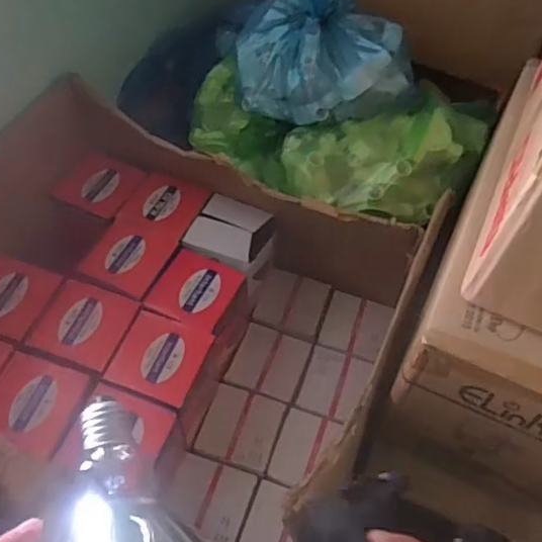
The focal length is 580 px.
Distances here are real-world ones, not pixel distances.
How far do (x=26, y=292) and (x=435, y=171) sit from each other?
0.631 meters

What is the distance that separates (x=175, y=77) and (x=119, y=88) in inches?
5.43

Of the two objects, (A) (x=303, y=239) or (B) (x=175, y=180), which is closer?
(B) (x=175, y=180)

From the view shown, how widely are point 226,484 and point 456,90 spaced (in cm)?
80.3

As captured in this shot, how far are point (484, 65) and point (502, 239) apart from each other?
2.226 ft

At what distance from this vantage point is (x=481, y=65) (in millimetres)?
1042

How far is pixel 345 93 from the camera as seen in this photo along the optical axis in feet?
2.667

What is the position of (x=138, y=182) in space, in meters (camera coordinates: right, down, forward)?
(-0.229, -0.152, 0.995)

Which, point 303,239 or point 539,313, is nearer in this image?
point 539,313

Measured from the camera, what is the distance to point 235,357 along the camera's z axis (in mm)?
996

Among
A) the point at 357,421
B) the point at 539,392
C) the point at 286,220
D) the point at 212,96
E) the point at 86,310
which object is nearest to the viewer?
the point at 539,392

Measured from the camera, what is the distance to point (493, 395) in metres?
0.549

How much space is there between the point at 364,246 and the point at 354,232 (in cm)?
3.2

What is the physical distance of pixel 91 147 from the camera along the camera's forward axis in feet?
3.252

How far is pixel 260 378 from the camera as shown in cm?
98.1

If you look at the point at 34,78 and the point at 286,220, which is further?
the point at 286,220

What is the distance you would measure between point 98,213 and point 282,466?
0.498 metres

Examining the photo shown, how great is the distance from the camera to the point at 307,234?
3.602ft

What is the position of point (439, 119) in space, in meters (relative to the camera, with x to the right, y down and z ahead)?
(0.246, -0.221, 0.854)

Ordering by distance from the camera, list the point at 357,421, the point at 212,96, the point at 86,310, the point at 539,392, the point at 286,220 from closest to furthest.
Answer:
the point at 539,392
the point at 357,421
the point at 86,310
the point at 212,96
the point at 286,220

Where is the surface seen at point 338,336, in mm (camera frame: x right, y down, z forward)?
(119, 115, 1032)

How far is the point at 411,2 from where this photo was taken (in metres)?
1.055

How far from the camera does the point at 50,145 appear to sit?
0.933 m
